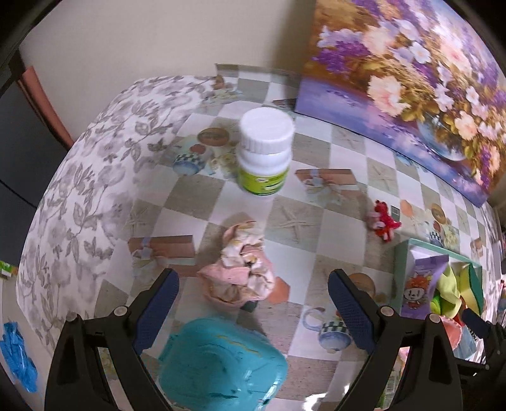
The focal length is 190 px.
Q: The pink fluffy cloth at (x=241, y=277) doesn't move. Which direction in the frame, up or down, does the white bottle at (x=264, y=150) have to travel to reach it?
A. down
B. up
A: A.
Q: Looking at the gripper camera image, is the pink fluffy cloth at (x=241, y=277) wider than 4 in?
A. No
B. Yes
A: A.
